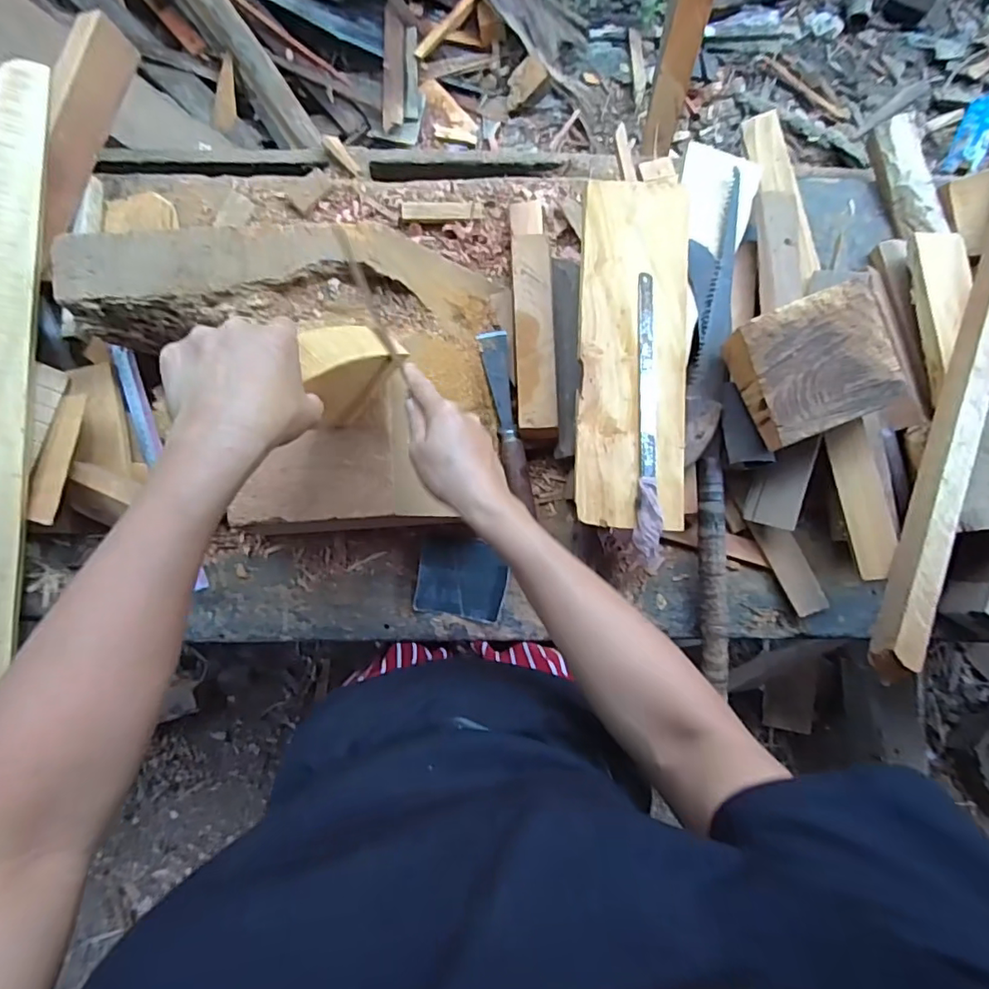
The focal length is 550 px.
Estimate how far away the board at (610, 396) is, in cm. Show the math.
Endpoints: (638, 181), (628, 528)
Real span ≈ 39.6 cm
Span in pixels = √((638 − 628)² + (528 − 181)²) = 347 px
Depth = focal length × real span ÷ span in pixels = 550 × 39.6 ÷ 347 = 62.8 cm
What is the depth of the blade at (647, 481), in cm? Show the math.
Endpoints: (652, 279), (647, 571)
Real span ≈ 32.8 cm
Span in pixels = √((652 − 647)² + (571 − 279)²) = 292 px
Depth = focal length × real span ÷ span in pixels = 550 × 32.8 ÷ 292 = 61.8 cm
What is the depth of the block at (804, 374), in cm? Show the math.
Endpoints: (737, 389), (889, 329)
Real span ≈ 18.6 cm
Span in pixels = √((889 − 737)² + (389 − 329)²) = 163 px
Depth = focal length × real span ÷ span in pixels = 550 × 18.6 ÷ 163 = 62.8 cm
